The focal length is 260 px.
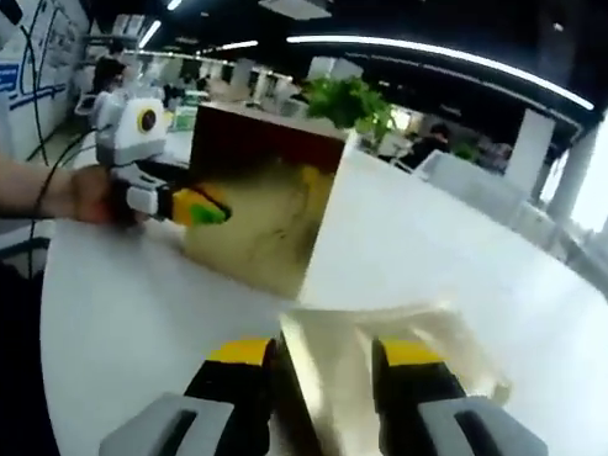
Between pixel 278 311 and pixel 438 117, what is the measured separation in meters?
5.133

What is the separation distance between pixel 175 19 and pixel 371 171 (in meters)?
5.842

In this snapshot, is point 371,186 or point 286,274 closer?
point 286,274

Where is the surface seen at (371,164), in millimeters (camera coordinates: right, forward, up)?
(283, 1051, 267)

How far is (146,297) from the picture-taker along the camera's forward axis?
19.2cm

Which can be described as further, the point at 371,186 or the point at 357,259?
the point at 371,186

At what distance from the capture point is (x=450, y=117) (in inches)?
158.65

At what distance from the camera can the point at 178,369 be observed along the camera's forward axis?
149 millimetres

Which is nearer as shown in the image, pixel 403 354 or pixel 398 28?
pixel 403 354

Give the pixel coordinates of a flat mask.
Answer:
[337,380]

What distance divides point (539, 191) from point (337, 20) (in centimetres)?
488.3

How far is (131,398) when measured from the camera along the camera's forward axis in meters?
0.113

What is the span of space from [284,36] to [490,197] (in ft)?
17.277

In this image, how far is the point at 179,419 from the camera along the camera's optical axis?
0.166ft

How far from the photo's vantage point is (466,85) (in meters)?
3.694

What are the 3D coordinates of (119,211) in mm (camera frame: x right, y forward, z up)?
(-223, 257, 18)

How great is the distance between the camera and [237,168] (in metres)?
0.199

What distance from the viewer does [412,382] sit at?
0.072 meters
